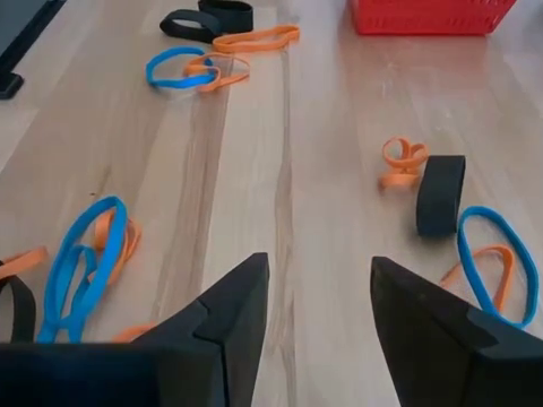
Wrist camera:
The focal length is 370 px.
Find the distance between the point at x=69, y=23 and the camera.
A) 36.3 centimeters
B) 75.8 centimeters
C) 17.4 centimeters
A

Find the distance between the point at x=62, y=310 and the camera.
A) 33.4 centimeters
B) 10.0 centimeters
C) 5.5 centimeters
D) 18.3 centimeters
D

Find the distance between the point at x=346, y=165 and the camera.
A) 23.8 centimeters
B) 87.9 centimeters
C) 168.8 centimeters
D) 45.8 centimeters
A

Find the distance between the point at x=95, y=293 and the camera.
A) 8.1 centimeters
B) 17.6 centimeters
B

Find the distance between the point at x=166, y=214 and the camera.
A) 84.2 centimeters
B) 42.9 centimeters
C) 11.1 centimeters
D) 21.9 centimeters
D

